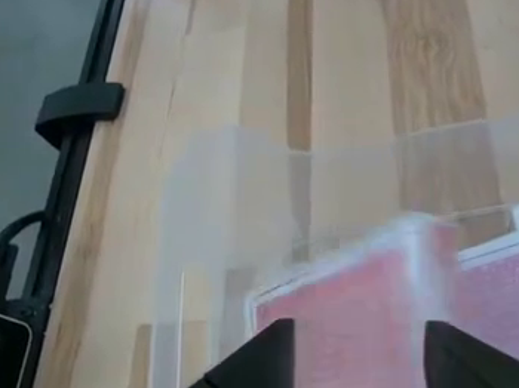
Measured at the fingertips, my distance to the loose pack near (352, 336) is 0.054 meters.
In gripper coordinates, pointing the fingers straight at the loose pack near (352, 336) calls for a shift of 0.002 meters right and 0.027 meters down.
